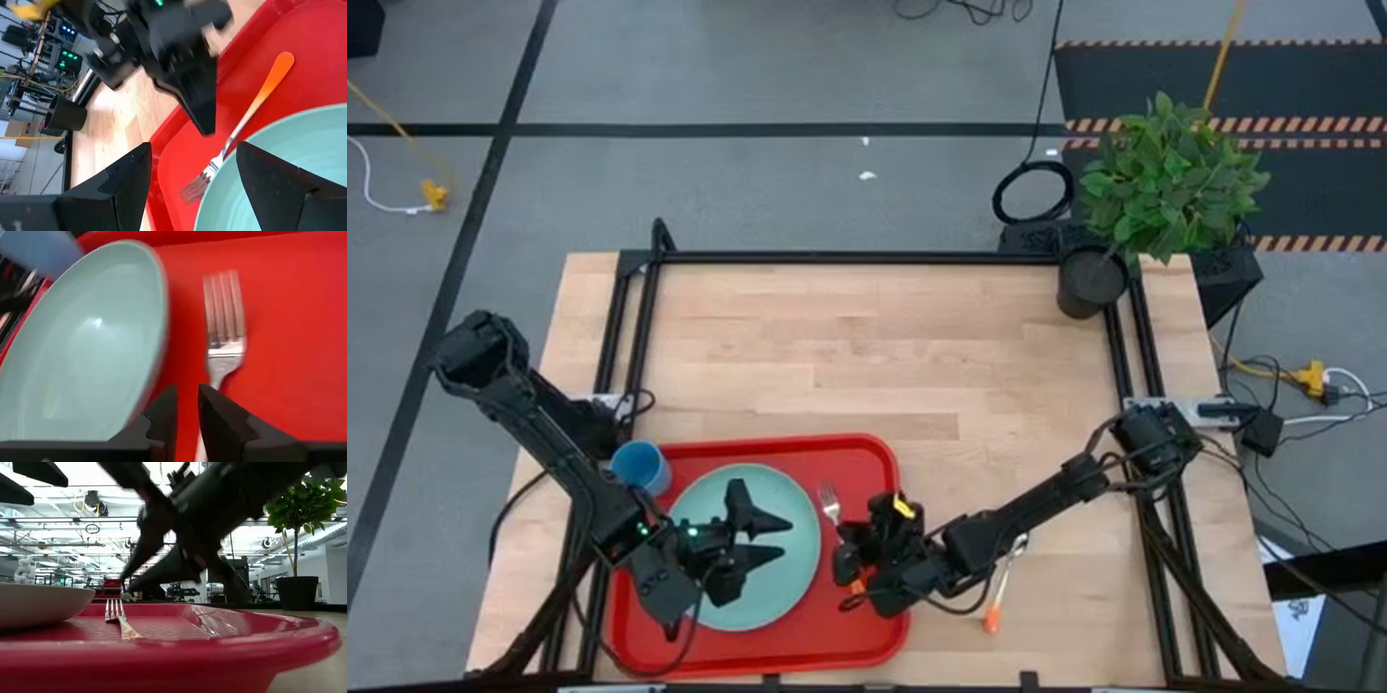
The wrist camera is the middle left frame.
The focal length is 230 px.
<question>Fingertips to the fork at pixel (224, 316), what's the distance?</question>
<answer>About 7.1 centimetres.</answer>
